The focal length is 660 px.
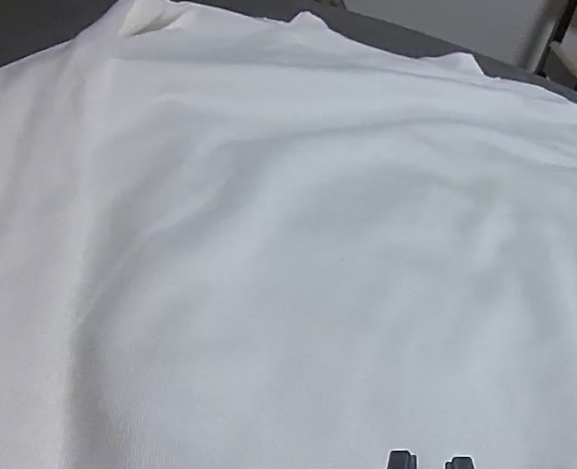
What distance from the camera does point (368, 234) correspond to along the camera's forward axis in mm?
247

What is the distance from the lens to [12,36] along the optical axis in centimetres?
36.6

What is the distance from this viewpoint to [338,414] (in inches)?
6.58

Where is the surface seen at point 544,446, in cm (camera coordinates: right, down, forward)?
(7.2, 6.0, 17.4)

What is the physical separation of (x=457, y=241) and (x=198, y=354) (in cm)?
12.7

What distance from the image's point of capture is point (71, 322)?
177 mm

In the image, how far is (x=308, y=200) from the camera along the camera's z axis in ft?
0.838

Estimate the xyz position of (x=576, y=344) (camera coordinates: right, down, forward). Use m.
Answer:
(0.102, 0.038, 0.219)

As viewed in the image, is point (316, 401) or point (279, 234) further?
point (279, 234)

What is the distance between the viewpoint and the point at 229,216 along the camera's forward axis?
233 mm

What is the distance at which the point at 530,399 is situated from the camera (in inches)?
7.46

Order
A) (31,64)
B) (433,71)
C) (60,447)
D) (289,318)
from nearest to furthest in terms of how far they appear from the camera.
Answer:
(60,447) < (289,318) < (31,64) < (433,71)

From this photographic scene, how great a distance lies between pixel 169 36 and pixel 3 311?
9.97 inches

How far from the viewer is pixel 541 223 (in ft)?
0.953

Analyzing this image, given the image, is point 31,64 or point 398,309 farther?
point 31,64

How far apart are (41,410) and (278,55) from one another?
0.986 ft

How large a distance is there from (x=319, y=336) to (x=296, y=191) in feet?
0.269

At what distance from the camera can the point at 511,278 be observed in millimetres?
246

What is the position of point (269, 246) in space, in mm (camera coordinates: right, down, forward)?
(-6, 4, 223)

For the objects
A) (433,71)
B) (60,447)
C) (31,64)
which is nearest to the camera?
(60,447)

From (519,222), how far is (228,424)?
183 mm

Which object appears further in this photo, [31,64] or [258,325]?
[31,64]

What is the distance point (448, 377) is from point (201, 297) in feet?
0.251
